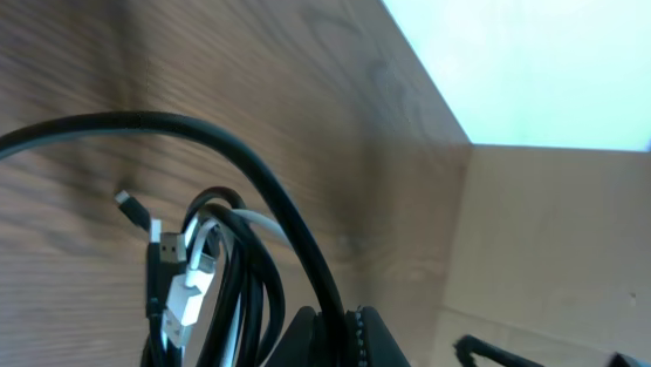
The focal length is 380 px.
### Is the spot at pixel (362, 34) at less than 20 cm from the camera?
no

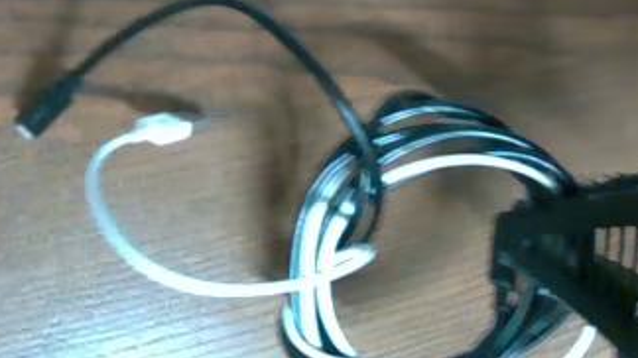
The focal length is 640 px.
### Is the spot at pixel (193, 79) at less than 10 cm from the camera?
no

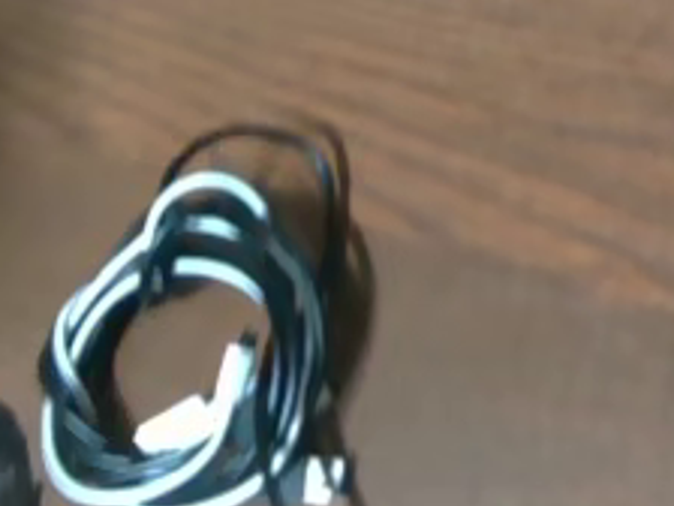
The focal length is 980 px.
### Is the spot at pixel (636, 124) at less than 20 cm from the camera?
no

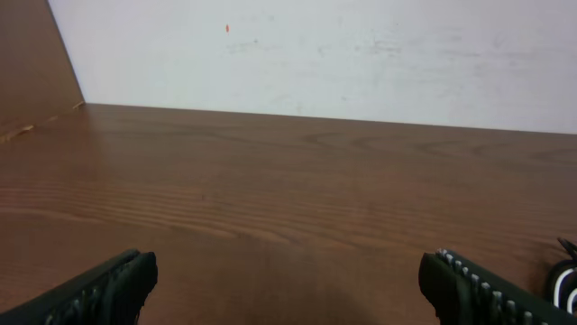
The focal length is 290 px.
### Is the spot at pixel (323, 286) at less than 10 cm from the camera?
no

